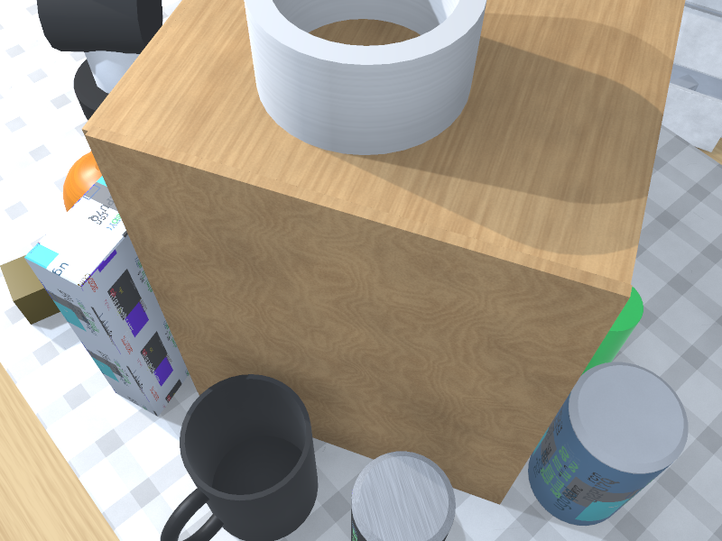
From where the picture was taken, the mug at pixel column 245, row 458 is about 51.1 centimeters away.
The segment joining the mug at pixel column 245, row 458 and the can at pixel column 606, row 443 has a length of 24.5 centimeters.
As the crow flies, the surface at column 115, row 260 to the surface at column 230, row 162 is 13.2 centimeters.
